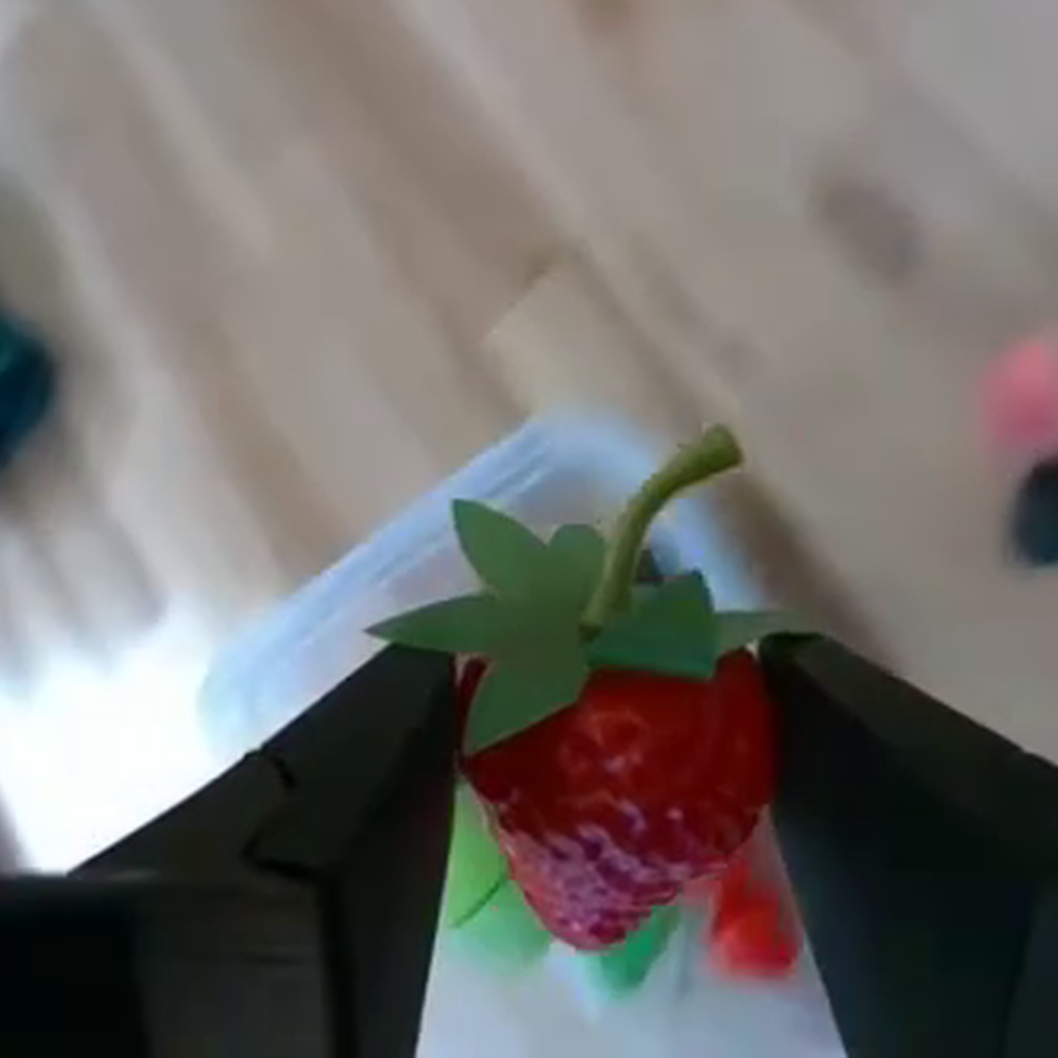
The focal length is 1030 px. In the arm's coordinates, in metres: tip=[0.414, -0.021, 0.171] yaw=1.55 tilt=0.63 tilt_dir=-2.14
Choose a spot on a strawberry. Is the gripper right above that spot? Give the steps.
Strawberry: pixel (614, 773)
Where the gripper would land: (627, 674)
Offset right in the picture ≈ 0.007 m
Offset up in the picture ≈ -0.005 m
Picture right, in the arm's axes = (cos(yaw), sin(yaw)) = (cos(1.55), sin(1.55)) = (0.021, 1.000)
Picture up, in the arm's axes = (-sin(yaw), cos(yaw)) = (-1.000, 0.021)
Move = offset right * picture right + offset up * picture up = 0.007 * (0.021, 1.000) + (-0.005) * (-1.000, 0.021) = (0.005, 0.007) m
Goal = tip + move = (0.414, -0.021) + (0.005, 0.007) = (0.419, -0.014) m
Length of the move = sqrt(0.005^2 + 0.007^2) = 0.009 m
Lined up (within 0.02 m)? 0.009 < 0.02, so yes
